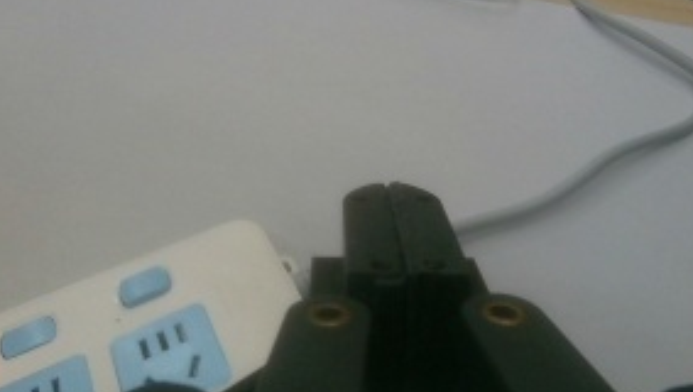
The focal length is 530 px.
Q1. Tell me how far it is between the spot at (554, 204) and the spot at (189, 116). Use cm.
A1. 20.4 cm

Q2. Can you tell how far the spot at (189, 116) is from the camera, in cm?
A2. 30.6 cm

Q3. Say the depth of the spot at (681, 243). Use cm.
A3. 24.8 cm

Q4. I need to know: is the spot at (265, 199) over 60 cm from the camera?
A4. No

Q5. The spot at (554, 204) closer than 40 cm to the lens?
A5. Yes

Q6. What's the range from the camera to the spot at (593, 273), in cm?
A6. 23.7 cm

